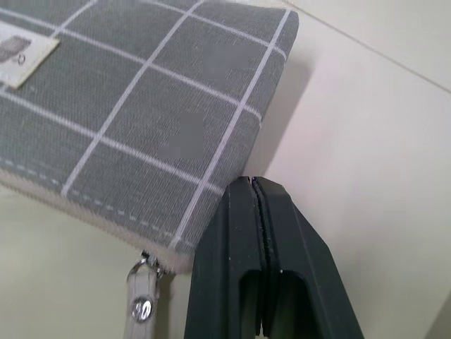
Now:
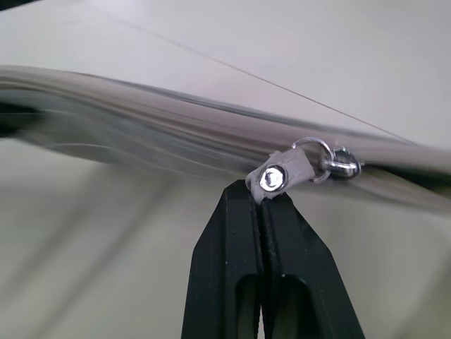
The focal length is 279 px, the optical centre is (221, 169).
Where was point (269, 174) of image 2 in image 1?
moved
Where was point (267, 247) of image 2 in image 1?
on the gripper
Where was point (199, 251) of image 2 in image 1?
on the gripper
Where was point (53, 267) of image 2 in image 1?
out of view
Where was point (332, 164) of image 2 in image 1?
moved
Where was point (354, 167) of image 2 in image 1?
moved
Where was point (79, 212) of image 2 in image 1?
out of view
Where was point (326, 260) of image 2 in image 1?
on the gripper
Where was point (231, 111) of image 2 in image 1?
moved
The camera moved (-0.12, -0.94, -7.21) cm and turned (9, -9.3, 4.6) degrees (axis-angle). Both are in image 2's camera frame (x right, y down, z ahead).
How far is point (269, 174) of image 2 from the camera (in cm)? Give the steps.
Same point in image 1: it moved, so can't triangulate
Depth ≈ 7.8 cm
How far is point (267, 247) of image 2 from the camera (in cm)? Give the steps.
Same point in image 1: it moves with the camera, so can't triangulate
Depth ≈ 6.5 cm
